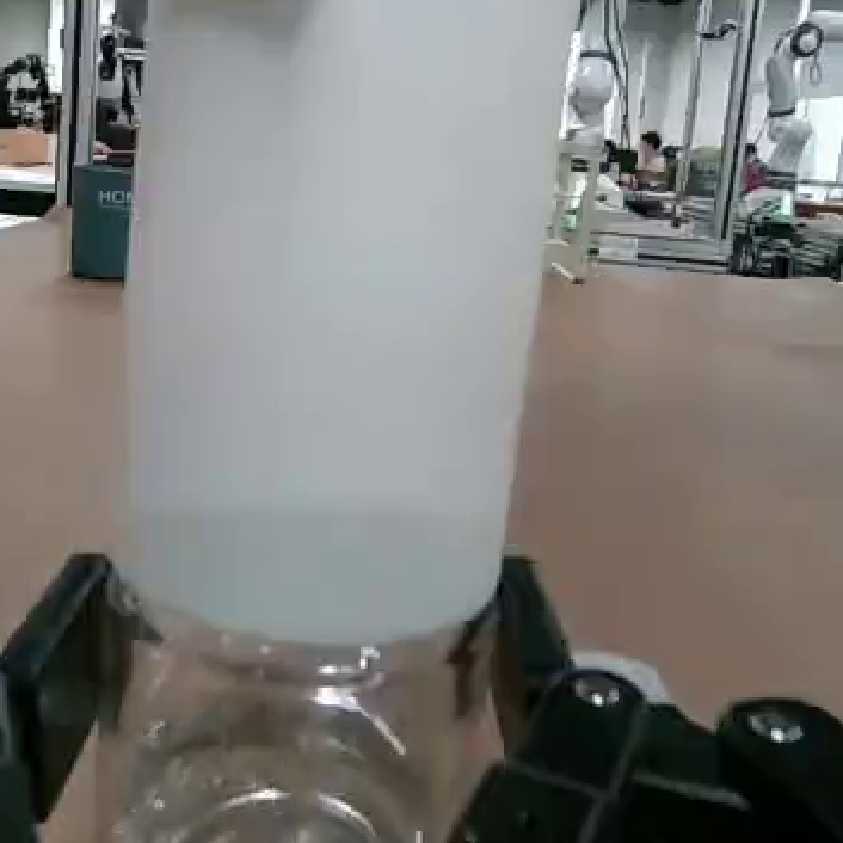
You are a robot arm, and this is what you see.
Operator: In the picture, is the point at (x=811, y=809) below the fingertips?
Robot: yes
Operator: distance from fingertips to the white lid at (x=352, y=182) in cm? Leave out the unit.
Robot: 7.7
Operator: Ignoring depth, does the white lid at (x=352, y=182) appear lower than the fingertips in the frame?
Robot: no
